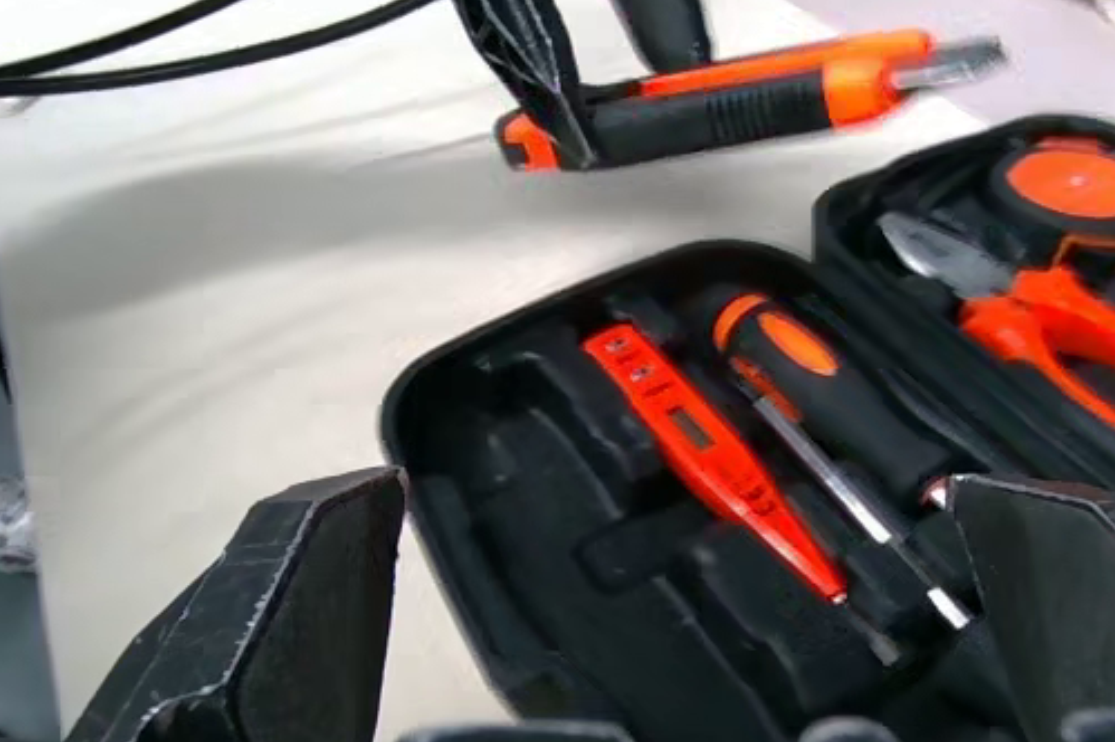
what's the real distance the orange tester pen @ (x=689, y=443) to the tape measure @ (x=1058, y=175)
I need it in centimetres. 16.5
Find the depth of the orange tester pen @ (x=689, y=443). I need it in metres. 0.230
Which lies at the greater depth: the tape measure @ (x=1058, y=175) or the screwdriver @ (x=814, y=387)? tape measure
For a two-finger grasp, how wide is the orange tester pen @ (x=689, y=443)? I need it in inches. 0.8
